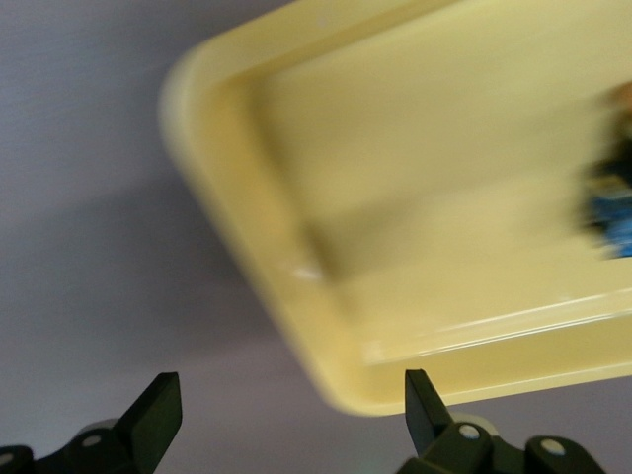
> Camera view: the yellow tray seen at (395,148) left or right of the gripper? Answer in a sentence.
The yellow tray seen at (395,148) lies to the gripper's right.
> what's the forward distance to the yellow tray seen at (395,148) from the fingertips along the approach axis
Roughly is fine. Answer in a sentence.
The gripper's remaining advance to be level with the yellow tray seen at (395,148) is 0.04 m.
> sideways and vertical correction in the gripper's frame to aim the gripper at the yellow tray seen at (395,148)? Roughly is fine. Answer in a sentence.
In the gripper frame, pointing the fingers straight at the yellow tray seen at (395,148) calls for a shift of 0.05 m right and 0.10 m up.
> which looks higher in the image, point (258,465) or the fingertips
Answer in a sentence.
The fingertips are higher in the image.
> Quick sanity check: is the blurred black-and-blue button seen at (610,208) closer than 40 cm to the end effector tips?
Yes.
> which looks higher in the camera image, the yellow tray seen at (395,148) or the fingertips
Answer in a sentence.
The yellow tray seen at (395,148) is higher in the camera image.
